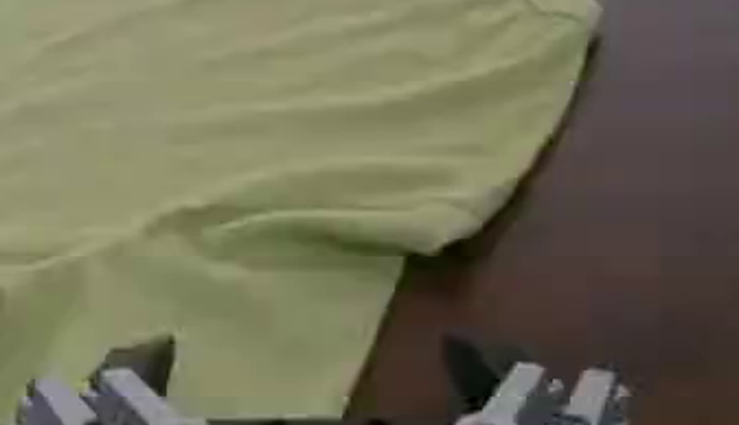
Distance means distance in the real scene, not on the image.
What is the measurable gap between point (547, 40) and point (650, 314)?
13.7 centimetres

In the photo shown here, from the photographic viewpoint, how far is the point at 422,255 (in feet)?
0.888

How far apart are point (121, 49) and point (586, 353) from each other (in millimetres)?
310

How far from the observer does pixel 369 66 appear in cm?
34.0

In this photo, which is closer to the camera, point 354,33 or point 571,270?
point 571,270

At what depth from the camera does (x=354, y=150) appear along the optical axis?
0.303 metres

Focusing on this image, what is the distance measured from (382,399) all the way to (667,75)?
0.584 ft

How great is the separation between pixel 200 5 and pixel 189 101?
92 millimetres

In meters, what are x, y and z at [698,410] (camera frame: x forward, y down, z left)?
(0.215, 0.055, -0.091)

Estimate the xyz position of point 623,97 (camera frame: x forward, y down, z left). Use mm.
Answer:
(303, -47, -102)

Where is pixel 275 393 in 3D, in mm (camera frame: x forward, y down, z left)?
(245, 62, 33)

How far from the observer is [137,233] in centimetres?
29.6

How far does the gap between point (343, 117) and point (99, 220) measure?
12.0cm

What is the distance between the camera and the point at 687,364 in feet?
0.736

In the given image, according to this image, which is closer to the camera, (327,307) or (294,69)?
(327,307)

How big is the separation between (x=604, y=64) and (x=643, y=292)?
117mm

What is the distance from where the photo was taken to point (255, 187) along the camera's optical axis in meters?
0.296

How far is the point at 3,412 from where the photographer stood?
0.259 m

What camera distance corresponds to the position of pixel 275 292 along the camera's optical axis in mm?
269

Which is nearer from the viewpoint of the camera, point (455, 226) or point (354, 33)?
point (455, 226)

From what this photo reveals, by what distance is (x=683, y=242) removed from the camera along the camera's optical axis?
0.827 ft
